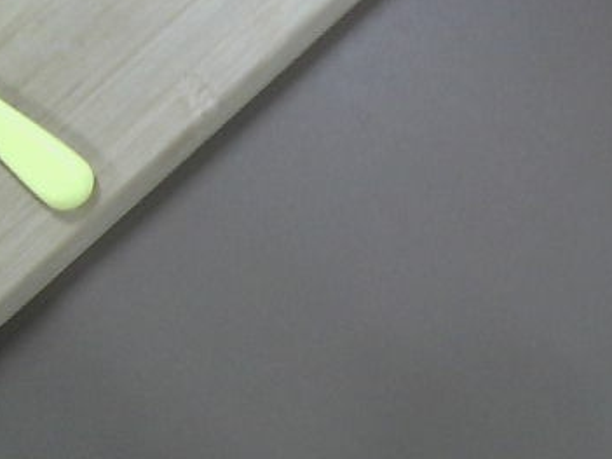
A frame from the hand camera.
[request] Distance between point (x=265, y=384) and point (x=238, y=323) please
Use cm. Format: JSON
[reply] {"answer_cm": 2.7}
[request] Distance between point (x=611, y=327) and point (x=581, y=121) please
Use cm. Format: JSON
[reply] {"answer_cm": 8.4}
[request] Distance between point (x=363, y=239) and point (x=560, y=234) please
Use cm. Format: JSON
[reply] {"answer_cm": 7.9}
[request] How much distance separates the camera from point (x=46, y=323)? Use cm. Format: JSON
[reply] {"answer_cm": 34.1}
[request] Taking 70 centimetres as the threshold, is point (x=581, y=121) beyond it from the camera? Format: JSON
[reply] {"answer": false}
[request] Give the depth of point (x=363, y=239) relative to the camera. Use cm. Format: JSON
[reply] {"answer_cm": 32.5}
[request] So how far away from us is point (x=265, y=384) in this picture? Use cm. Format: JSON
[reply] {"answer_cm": 32.0}
